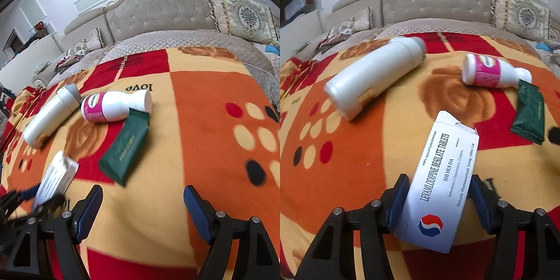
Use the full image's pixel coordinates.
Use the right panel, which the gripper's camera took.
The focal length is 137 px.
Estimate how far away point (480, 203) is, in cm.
8.2
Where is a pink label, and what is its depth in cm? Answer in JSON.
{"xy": [491, 71], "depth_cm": 15.4}
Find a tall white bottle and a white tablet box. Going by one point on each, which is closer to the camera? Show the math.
Tall white bottle: at (374, 76), depth ≈ 13.9 cm
White tablet box: at (441, 176), depth ≈ 10.6 cm
Compare the depths: 10.6 < 13.9
Closer to the camera: white tablet box
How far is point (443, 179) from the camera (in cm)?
10.5
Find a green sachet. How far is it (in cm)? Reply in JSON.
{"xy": [529, 113], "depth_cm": 14.5}
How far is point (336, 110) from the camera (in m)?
0.169
